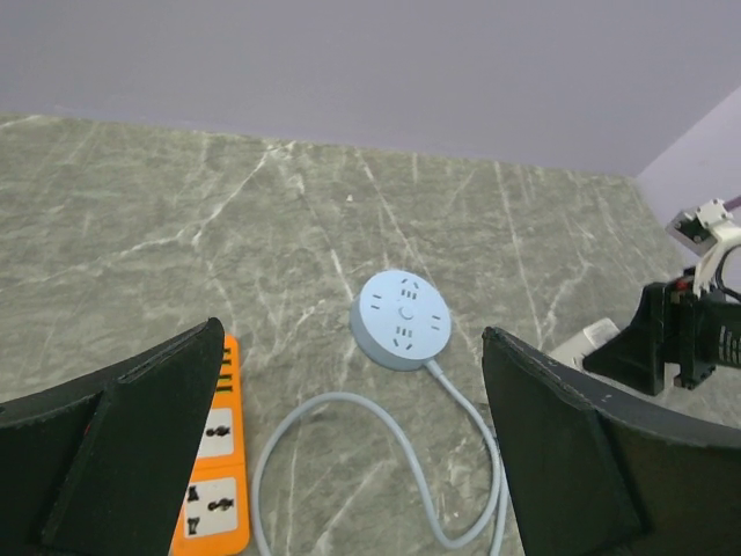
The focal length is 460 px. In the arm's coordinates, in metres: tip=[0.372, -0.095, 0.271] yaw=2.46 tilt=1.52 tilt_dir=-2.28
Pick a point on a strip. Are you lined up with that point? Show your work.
Strip: pixel (214, 465)
Going straight down, the gripper lands at: (247, 482)
Gap right in the image ≈ -0.025 m
Gap up in the image ≈ 0.010 m
Image right, in the arm's axes = (cos(yaw), sin(yaw)) = (cos(2.46), sin(2.46)) = (-0.777, 0.630)
Image up, in the arm's axes = (-sin(yaw), cos(yaw)) = (-0.630, -0.777)
Move = gap right · image right + gap up · image up = -0.025 · (-0.777, 0.630) + 0.010 · (-0.630, -0.777) = (0.013, -0.024) m
New position = tip + move = (0.372, -0.095) + (0.013, -0.024) = (0.385, -0.119) m
Length of the move = √(0.013² + (-0.024)²) = 0.027 m
Lined up (within 0.02 m)? 0.027 ≥ 0.02, so no
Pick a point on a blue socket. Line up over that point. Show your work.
Blue socket: pixel (402, 319)
Going straight down, the gripper lands at: (247, 482)
Gap right in the image ≈ 0.124 m
Gap up in the image ≈ 0.161 m
Image right, in the arm's axes = (cos(yaw), sin(yaw)) = (cos(2.46), sin(2.46)) = (-0.777, 0.630)
Image up, in the arm's axes = (-sin(yaw), cos(yaw)) = (-0.630, -0.777)
Move = gap right · image right + gap up · image up = 0.124 · (-0.777, 0.630) + 0.161 · (-0.630, -0.777) = (-0.198, -0.047) m
New position = tip + move = (0.372, -0.095) + (-0.198, -0.047) = (0.174, -0.142) m
Length of the move = √((-0.198)² + (-0.047)²) = 0.204 m
Lined up before the move (within 0.02 m)? 0.204 ≥ 0.02, so no
